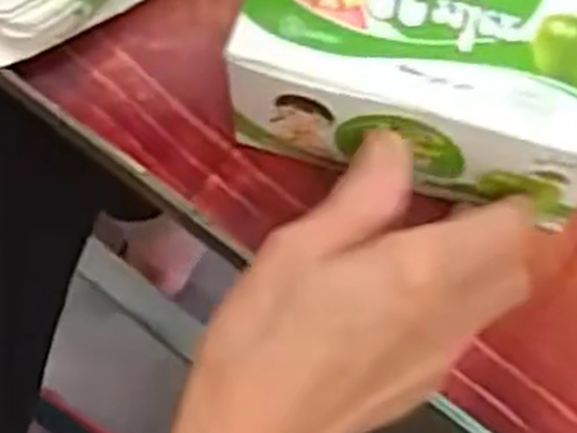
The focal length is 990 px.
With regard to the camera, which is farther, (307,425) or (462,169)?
(462,169)

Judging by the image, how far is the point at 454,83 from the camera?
0.355 meters

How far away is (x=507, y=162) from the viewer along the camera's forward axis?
36.6 centimetres

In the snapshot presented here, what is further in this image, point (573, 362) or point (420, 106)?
point (573, 362)

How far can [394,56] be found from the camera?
1.171 feet

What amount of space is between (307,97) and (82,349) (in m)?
0.727

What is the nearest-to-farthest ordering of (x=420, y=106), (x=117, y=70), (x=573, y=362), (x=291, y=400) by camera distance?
(x=291, y=400)
(x=420, y=106)
(x=573, y=362)
(x=117, y=70)

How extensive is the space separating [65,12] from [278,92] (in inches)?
4.74

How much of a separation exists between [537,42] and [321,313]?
0.422 ft

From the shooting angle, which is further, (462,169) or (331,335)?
(462,169)

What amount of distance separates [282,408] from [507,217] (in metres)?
0.110

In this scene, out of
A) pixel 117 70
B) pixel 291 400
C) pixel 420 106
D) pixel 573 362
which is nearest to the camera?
pixel 291 400

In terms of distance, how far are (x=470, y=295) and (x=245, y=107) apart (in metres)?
0.120

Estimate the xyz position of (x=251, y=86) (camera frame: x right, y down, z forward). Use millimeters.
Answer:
(-14, -50, 376)

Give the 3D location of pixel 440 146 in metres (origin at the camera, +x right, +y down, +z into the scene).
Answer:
(0.057, -0.026, 0.372)

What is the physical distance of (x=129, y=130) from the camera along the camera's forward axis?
1.410 ft

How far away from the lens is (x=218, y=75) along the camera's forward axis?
449 millimetres

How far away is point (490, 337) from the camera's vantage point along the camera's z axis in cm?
39.3

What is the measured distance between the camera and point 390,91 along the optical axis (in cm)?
35.7

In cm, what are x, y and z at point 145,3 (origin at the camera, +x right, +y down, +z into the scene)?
(-6.6, -9.8, 44.9)

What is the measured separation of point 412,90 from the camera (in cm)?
35.6

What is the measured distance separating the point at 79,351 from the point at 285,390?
2.523ft

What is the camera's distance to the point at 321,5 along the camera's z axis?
0.362m
